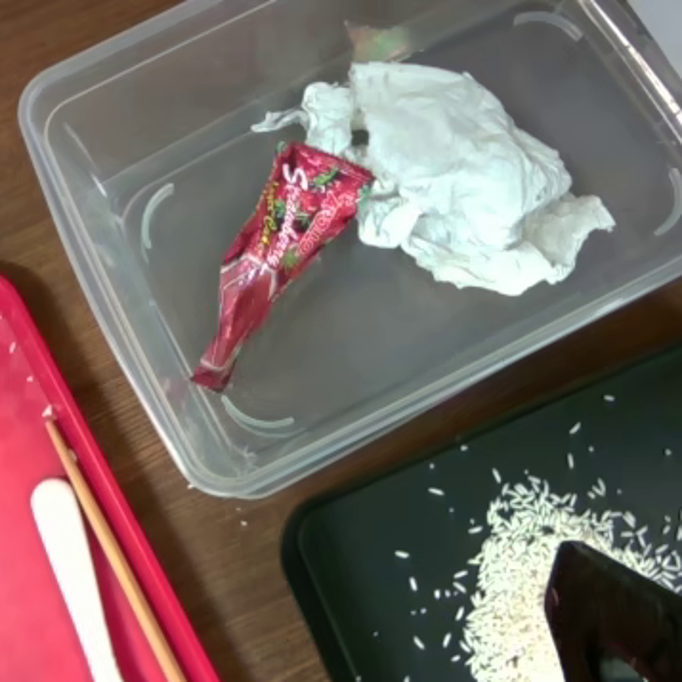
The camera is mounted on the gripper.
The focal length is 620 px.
Would the red wrapper at pixel (304, 213) remain out ahead of the end effector after it moves 100 millimetres forward? Reply YES or NO.
=> YES
Would the white tissue at pixel (470, 203) remain out ahead of the end effector after it moves 300 millimetres forward? Reply YES or NO.
=> NO
Check whether the end effector's approach axis comes within 10 millimetres of the red wrapper at pixel (304, 213). Reply YES or NO.
=> NO
For a straight-on approach to the white tissue at pixel (470, 203), what lateral and vertical repositioning does the gripper need first?
=> Go 97 millimetres right and 13 millimetres up.
